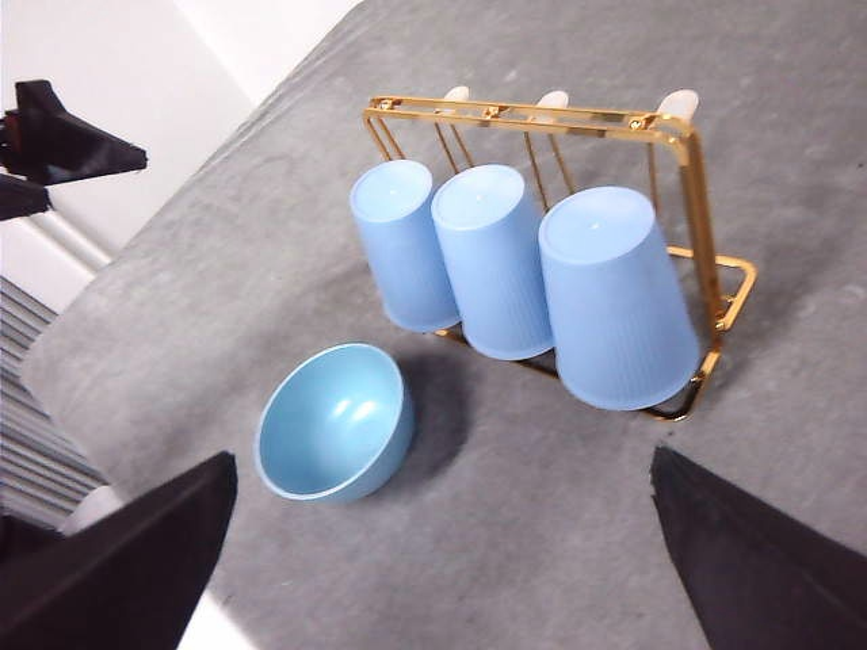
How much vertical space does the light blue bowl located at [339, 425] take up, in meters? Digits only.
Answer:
0.057
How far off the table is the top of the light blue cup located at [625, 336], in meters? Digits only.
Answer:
0.144
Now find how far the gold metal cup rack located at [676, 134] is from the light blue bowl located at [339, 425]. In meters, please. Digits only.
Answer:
0.314
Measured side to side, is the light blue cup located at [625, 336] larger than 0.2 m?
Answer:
No.
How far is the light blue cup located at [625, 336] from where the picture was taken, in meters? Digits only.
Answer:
0.310
